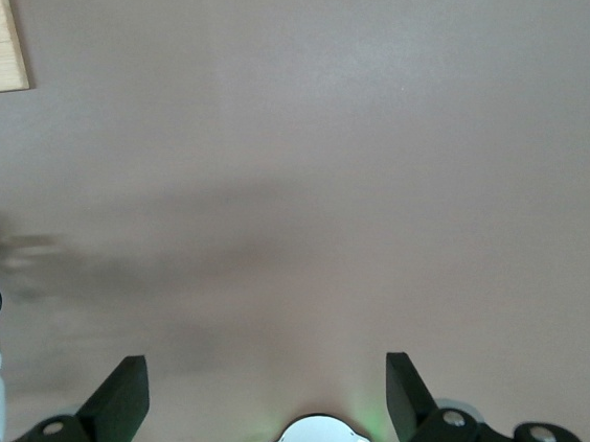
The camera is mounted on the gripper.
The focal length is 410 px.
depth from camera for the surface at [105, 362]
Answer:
71.6 cm.
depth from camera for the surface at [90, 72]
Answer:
58.7 cm.
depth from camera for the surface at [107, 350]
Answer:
70.9 cm.
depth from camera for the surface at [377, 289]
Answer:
67.0 cm.
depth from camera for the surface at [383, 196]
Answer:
62.9 cm.
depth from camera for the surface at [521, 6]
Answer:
55.3 cm.
